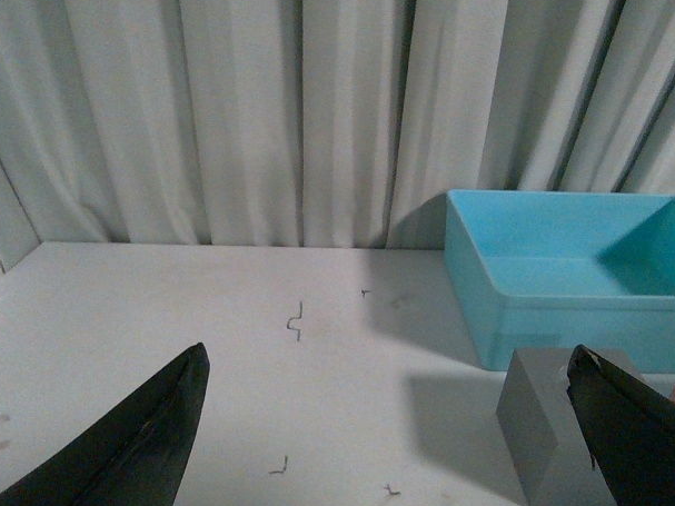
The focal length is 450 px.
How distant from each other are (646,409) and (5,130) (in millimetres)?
702

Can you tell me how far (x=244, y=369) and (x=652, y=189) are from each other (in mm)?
579

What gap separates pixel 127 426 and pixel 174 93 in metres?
0.539

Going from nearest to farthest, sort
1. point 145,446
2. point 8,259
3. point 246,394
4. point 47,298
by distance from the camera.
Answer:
point 145,446, point 246,394, point 47,298, point 8,259

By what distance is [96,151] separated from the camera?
1.924 ft

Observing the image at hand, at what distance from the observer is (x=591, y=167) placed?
575 mm

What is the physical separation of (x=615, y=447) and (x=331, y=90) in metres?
0.492

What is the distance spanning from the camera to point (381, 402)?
1.374ft

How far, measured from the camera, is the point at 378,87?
0.523 metres

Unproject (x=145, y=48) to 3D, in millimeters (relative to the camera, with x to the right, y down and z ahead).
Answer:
(-218, -232, 503)

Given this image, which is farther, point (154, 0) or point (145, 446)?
point (154, 0)

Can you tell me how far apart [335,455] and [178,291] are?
303mm

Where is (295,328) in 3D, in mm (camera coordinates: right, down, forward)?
(-48, 87, 509)

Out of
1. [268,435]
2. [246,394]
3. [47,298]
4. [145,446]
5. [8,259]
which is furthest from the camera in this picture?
[8,259]

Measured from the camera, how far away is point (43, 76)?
1.736ft

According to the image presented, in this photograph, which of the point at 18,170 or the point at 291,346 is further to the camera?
the point at 18,170

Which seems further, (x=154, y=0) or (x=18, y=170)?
(x=18, y=170)

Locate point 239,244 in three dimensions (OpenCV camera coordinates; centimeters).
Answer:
(-14.5, -1.3, 65.9)

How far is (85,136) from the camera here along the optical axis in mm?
574

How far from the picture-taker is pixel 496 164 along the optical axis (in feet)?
1.935

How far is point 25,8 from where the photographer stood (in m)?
0.491

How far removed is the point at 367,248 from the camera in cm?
65.9
